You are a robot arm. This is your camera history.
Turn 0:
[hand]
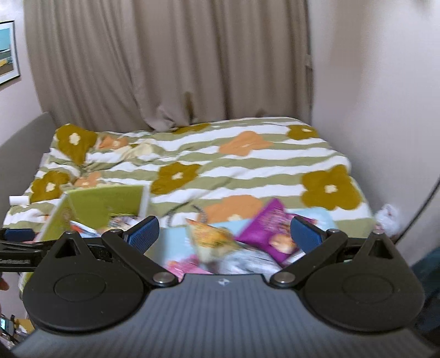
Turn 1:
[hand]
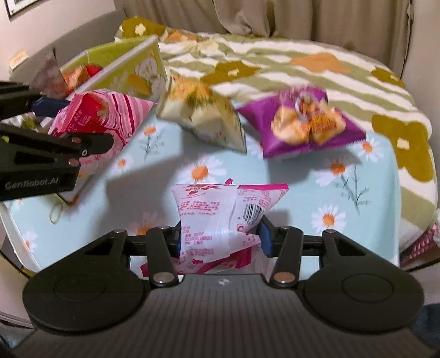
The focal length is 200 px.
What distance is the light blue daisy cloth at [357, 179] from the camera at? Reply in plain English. The photo places the light blue daisy cloth at [357, 179] at a depth of 21.3 centimeters.
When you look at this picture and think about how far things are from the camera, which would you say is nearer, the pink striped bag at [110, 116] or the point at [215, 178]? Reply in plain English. Of the point at [215, 178] and the pink striped bag at [110, 116], the one nearer the lens is the pink striped bag at [110, 116].
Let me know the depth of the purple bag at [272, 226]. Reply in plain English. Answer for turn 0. The camera is separated from the purple bag at [272, 226] by 35.9 centimeters.
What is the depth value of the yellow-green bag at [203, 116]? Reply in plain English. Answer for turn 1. The range from the camera to the yellow-green bag at [203, 116] is 22.7 centimeters.
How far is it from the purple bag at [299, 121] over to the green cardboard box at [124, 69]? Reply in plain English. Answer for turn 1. Measured point to point, the purple bag at [299, 121] and the green cardboard box at [124, 69] are 25.5 centimeters apart.
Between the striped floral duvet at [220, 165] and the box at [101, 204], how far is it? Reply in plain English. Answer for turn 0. The distance of the box at [101, 204] from the striped floral duvet at [220, 165] is about 58.7 centimeters.
